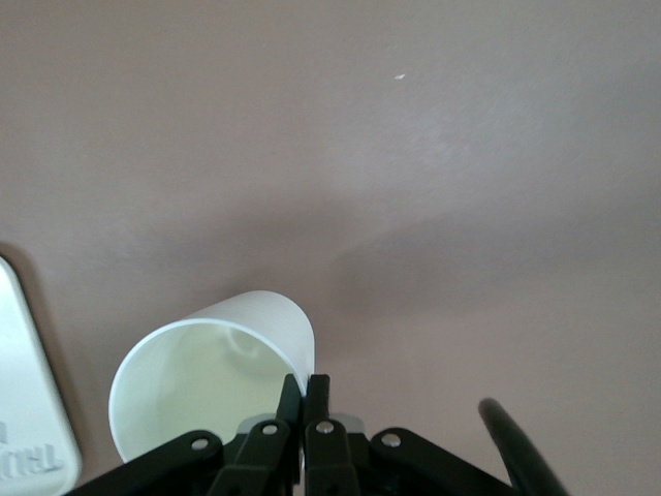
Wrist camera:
What's the depth to pixel 37,215, in centimetres? Roughly is fine. -> 31 cm
I'm trying to tell which is farther from the camera, pixel 125,456 or pixel 435,172. -> Pixel 435,172
Work out how far pixel 414,297 is from the camera's viewpoint. I need it in centimetres. Roughly is fine. -> 30 cm
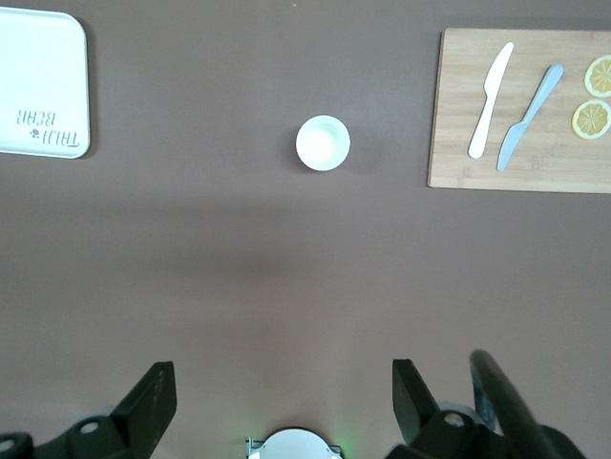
What's the depth to pixel 413,192, in centimetres? Roughly is fine. -> 62 cm
Work out how far pixel 550,136 is from the camera's viewpoint. I need it in centimetres. Roughly is fine. -> 58 cm
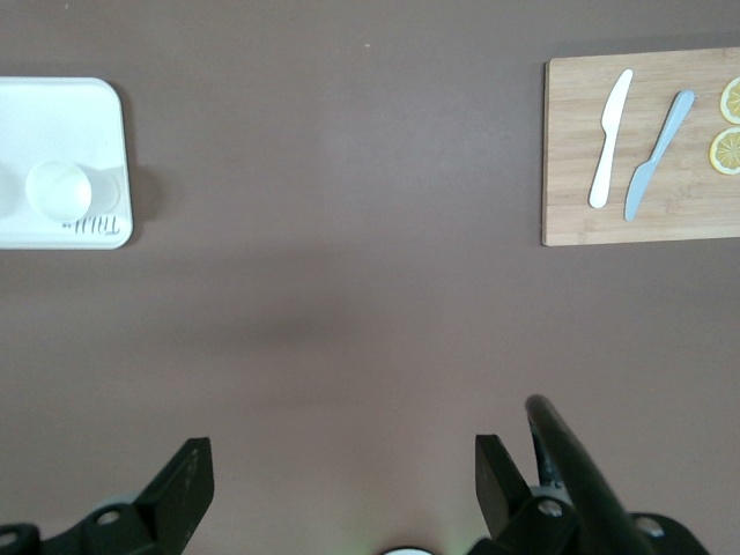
What's the depth to pixel 582,160, in centimetres? Roughly is fine. -> 58 cm
Work out how far pixel 405,135 is from the camera's viewpoint. I need it in centimetres. Roughly is fine. -> 59 cm
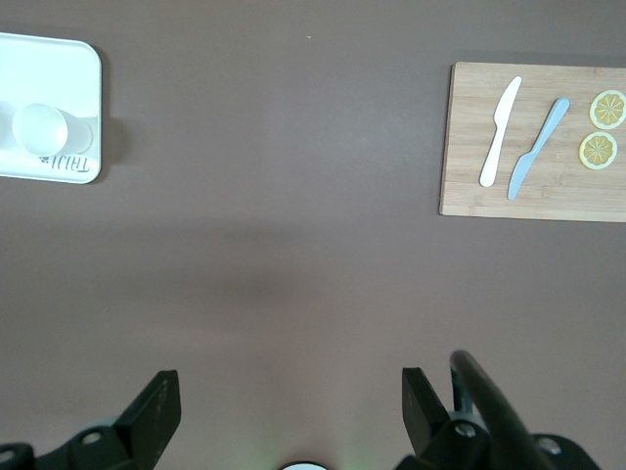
What's the depth to pixel 191,91, in centimetres? Roughly is fine. -> 60 cm
Work out how far pixel 399,127 is from the camera's viewpoint. I need it in centimetres. Roughly is fine. -> 61 cm
